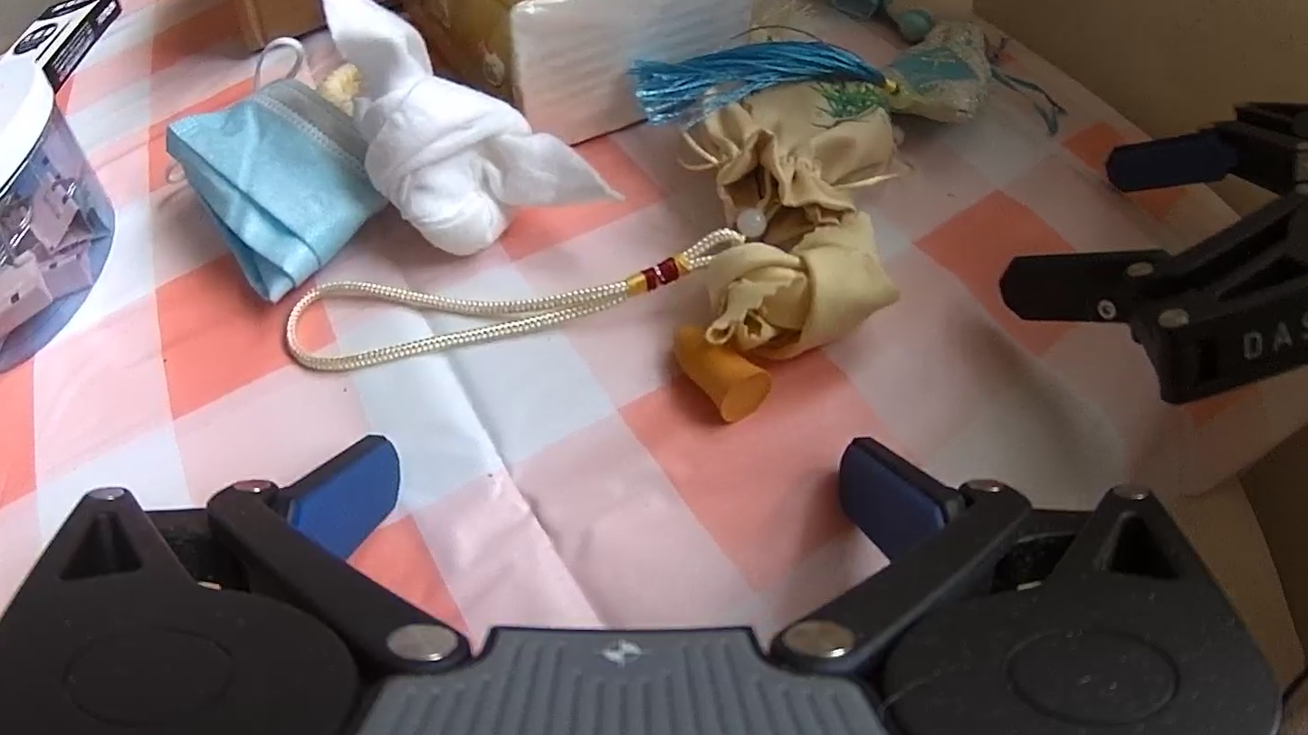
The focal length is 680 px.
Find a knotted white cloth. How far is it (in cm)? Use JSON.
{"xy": [439, 147], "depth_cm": 17.2}
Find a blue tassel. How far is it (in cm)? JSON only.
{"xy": [745, 75], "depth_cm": 20.8}
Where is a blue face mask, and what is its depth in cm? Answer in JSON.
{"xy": [276, 184], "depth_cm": 17.7}
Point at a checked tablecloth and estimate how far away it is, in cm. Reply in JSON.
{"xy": [539, 419], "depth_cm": 16.0}
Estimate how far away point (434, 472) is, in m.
0.150
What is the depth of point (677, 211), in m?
0.209
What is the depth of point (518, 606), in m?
0.129
